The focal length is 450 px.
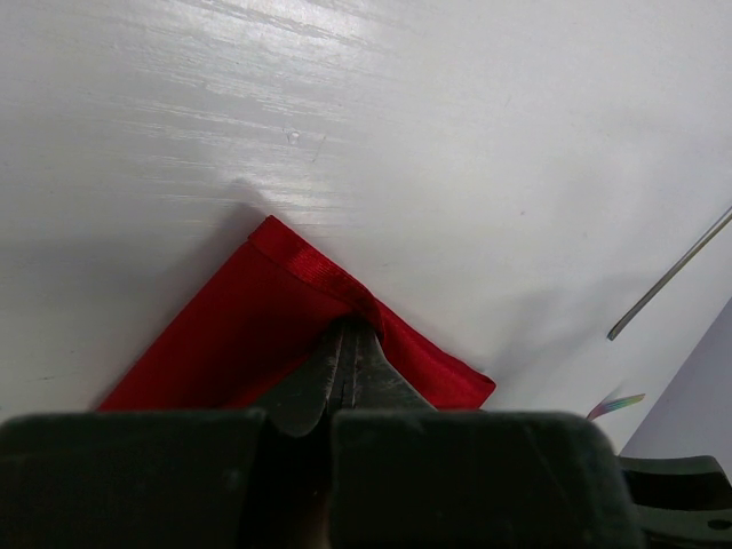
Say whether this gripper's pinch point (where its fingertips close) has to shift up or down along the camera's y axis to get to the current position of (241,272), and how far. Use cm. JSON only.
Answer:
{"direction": "up", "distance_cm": 1.8}

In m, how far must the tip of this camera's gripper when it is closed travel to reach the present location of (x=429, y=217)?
0.046

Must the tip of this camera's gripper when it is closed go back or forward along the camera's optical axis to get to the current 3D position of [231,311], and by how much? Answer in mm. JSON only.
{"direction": "back", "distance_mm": 30}

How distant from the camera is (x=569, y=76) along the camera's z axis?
6.11 inches

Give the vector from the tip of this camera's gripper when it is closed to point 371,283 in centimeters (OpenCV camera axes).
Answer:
(0.6, -1.6, 0.2)

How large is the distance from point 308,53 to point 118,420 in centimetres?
9.1

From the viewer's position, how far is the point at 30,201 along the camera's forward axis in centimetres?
8.5

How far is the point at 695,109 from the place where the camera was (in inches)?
8.82

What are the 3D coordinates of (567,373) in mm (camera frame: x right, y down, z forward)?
(143, 67, 322)

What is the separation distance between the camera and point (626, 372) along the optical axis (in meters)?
0.422

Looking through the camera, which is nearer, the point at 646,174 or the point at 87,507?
the point at 87,507

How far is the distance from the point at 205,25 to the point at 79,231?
4.9 centimetres

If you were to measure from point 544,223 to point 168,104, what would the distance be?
0.160 m

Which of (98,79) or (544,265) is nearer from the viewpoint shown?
(98,79)

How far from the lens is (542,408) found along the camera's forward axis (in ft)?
1.084

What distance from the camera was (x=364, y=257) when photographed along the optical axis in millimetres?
144

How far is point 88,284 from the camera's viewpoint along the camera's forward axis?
0.099 metres

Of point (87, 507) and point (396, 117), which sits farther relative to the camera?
point (396, 117)

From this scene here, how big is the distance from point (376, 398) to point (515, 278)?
0.142m

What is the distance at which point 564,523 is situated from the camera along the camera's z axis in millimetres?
29

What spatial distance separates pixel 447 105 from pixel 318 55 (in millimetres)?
45

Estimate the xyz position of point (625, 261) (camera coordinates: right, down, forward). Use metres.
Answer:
(0.158, -0.012, 0.275)

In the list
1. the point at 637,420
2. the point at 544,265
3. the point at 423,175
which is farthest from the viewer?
the point at 637,420

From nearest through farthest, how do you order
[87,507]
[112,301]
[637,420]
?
[87,507] → [112,301] → [637,420]

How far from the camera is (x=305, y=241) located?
122 millimetres

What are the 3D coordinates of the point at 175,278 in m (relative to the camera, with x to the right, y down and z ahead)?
(-0.048, -0.001, 0.110)
